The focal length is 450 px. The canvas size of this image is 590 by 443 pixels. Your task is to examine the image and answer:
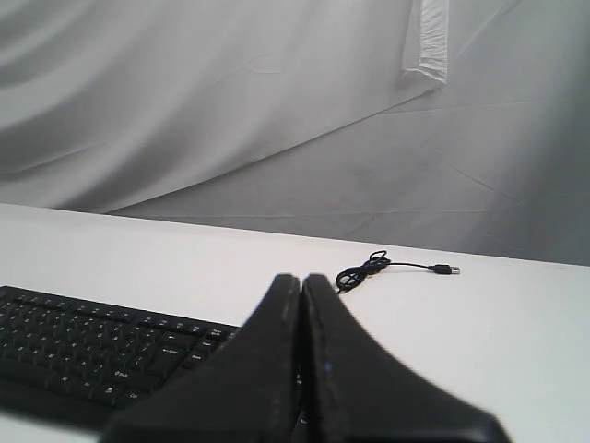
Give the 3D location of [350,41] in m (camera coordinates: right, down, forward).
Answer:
(0.089, -0.255, 0.724)

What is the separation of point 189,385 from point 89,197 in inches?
36.65

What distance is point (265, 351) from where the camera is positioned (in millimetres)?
76

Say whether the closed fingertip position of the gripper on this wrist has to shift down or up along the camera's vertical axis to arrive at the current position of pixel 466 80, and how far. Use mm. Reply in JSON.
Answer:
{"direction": "up", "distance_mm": 224}

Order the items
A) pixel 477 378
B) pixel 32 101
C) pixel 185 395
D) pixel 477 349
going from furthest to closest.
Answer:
1. pixel 32 101
2. pixel 477 349
3. pixel 477 378
4. pixel 185 395

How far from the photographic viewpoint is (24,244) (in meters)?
0.732

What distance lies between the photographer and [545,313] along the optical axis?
524 mm

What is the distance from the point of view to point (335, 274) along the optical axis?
626mm

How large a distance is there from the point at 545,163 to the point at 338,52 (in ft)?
1.238

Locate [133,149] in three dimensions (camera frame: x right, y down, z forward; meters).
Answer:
(-0.298, -0.098, 0.844)

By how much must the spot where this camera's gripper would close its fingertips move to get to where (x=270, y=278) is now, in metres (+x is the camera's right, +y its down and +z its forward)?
(-0.034, 0.069, 0.493)

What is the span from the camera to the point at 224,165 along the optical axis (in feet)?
2.757

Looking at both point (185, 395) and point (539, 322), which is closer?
point (185, 395)

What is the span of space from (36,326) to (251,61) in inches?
19.83

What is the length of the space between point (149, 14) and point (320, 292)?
76.6 centimetres

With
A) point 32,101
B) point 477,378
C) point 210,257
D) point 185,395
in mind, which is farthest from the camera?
point 32,101

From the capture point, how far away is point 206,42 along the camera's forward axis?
2.499 feet

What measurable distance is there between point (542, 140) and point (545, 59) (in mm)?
125

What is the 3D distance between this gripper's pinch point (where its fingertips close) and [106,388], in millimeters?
340

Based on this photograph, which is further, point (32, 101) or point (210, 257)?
point (32, 101)

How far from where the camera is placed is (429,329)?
0.498 meters

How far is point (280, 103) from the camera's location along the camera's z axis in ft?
2.578

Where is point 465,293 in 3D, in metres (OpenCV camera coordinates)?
(0.211, 0.114, 0.565)

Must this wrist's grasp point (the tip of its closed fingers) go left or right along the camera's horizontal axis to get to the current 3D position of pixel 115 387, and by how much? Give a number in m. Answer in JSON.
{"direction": "left", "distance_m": 0.154}

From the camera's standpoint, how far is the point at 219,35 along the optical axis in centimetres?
75.2

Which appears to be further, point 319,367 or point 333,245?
point 333,245

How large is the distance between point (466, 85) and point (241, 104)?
372mm
